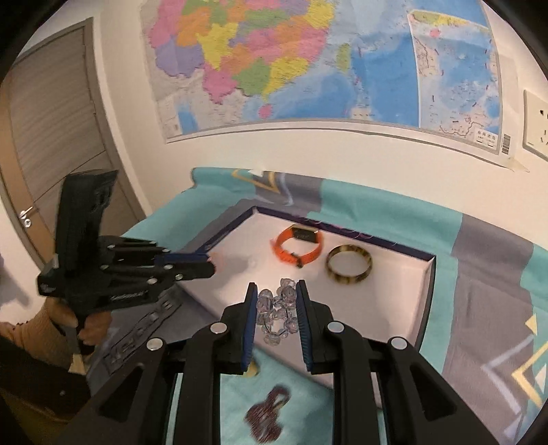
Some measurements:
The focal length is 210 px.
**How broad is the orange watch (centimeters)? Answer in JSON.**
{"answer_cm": 6.4}

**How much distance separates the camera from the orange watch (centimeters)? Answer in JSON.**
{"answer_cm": 30.5}

